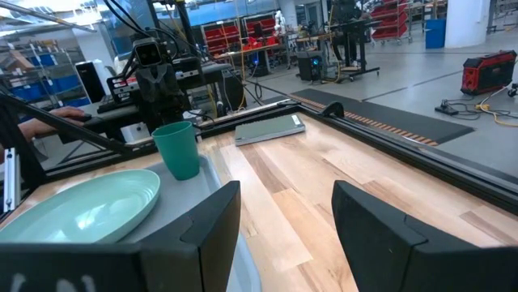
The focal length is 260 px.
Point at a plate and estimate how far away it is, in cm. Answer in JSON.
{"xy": [95, 211], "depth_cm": 48.7}
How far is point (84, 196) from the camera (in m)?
0.522
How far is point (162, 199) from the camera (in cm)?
47.7
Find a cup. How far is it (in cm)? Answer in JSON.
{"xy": [173, 136], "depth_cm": 48.9}
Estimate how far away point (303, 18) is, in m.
4.880
